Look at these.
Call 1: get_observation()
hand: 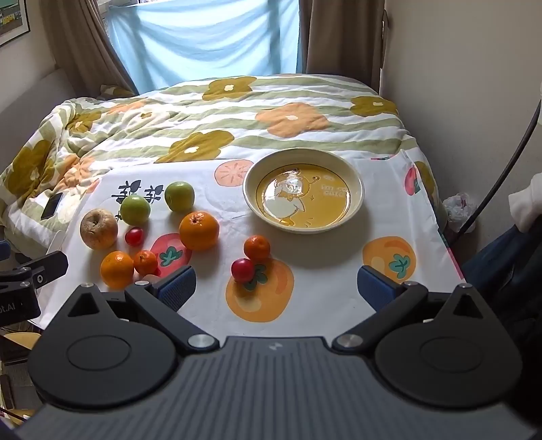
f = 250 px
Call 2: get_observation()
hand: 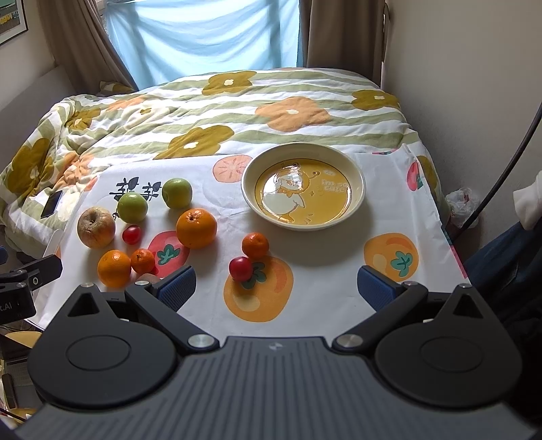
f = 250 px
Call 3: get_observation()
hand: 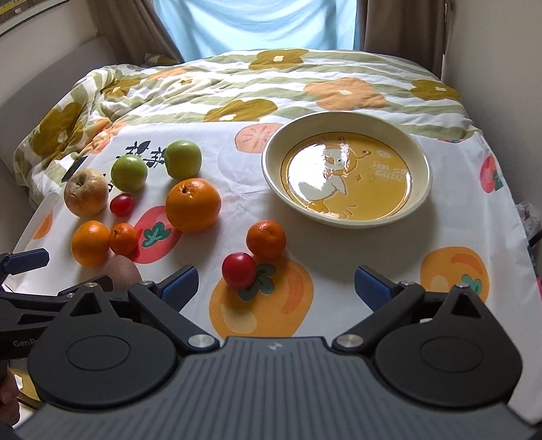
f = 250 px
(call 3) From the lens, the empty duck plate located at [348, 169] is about 29.7 cm away.
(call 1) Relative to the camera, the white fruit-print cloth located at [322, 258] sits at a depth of 35.4 cm.
